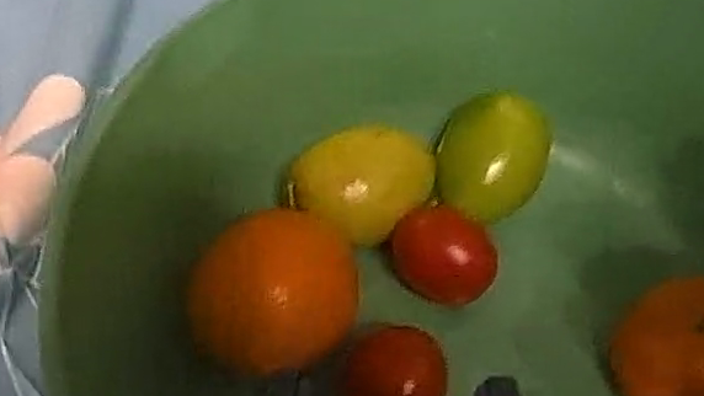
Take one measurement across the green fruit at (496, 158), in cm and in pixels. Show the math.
Actual size ~ 3.5 cm
Opposite edges: (440, 130), (542, 181)
Size in the image = sqrt((542 - 440)**2 + (181 - 130)**2) = 114 px
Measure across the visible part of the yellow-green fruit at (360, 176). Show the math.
Actual size ~ 3.2 cm
Opposite edges: (323, 139), (402, 217)
Size in the image = sqrt((402 - 323)**2 + (217 - 139)**2) = 111 px
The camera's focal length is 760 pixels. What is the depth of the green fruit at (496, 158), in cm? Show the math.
Distance = focal length * actual size / size in the image = 760 * 3.5 / 114 = 23.3 cm
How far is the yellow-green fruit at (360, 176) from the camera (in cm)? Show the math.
Distance = focal length * actual size / size in the image = 760 * 3.2 / 111 = 21.9 cm
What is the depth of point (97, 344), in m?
0.142
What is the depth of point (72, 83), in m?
0.220
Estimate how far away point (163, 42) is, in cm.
17.1
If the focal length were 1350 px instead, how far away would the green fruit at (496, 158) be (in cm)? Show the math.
Distance = focal length * actual size / size in the image = 1350 * 3.5 / 114 = 41.4 cm
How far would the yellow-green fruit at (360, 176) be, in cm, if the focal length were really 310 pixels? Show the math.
Distance = focal length * actual size / size in the image = 310 * 3.2 / 111 = 8.9 cm
